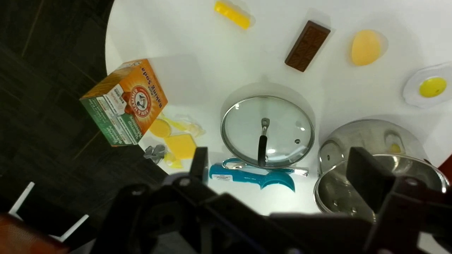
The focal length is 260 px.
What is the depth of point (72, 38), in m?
1.308
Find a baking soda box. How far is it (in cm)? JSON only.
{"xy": [124, 102], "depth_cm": 37.1}
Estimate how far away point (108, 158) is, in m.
1.851
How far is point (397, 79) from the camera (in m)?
0.371
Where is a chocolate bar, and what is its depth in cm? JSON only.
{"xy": [314, 34], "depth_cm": 35.1}
